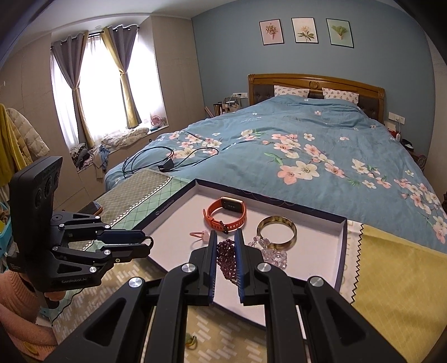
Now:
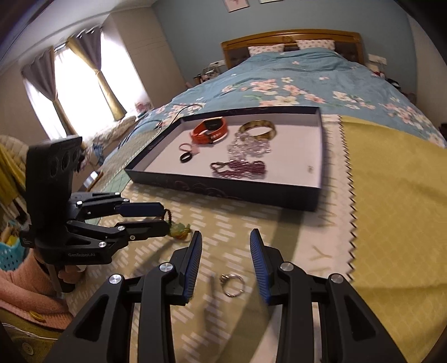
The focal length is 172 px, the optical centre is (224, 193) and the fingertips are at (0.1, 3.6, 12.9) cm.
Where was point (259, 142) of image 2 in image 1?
[277, 253]
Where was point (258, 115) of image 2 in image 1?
[280, 208]
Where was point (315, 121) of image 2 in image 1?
[336, 229]
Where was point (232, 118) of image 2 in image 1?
[252, 202]
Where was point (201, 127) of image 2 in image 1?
[217, 205]
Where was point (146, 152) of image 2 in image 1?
[153, 218]
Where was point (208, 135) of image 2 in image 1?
[224, 224]
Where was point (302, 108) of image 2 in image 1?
[328, 215]
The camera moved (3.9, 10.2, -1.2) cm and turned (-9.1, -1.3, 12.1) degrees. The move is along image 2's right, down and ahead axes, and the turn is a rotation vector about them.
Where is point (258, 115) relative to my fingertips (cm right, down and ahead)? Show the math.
Match in image 1: (280, 208)
Lens distortion: too large to triangulate
Depth by eye ≈ 28.1 cm
Right of the camera ≈ 6.0 cm
Down from the camera ≈ -13.9 cm
Offset = (right, down, depth) − fingertips = (6.0, -13.9, 28.1) − (0.1, 3.6, 12.9) = (5.9, -17.5, 15.2) cm
Between the fingers? no
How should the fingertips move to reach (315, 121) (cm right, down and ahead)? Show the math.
Match in image 1: (336, 229)
Lens distortion: too large to triangulate
Depth by eye ≈ 23.5 cm
Right of the camera ≈ 14.9 cm
Down from the camera ≈ -11.8 cm
Offset = (right, down, depth) − fingertips = (14.9, -11.8, 23.5) − (0.1, 3.6, 12.9) = (14.8, -15.4, 10.6) cm
Between the fingers? no
